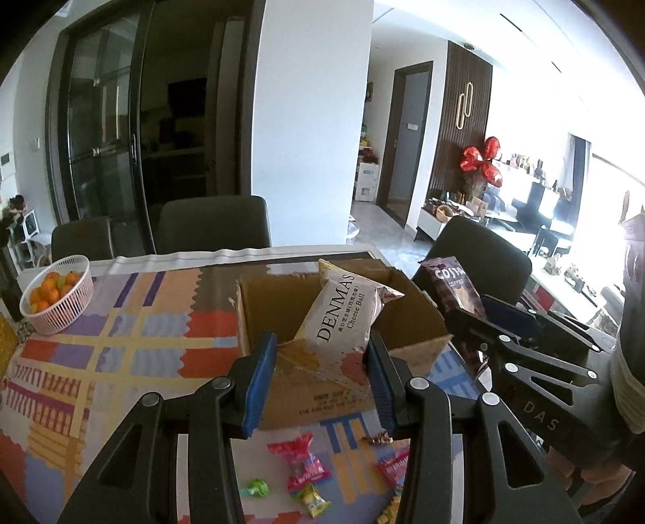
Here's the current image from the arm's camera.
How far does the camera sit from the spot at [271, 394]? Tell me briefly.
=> 8.2 inches from the camera.
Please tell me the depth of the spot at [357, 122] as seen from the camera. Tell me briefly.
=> About 46.1 inches from the camera.
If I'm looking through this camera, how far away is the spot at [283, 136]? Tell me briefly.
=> 46.0 inches from the camera.
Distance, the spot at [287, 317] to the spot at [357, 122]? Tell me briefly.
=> Looks like 49.1 inches.
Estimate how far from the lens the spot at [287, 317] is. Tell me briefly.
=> 13.2 inches.
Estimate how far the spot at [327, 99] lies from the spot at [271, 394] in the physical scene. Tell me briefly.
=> About 53.2 inches, straight-line.
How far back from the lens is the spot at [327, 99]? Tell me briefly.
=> About 42.3 inches.
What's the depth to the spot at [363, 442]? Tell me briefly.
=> Maybe 10.4 inches.
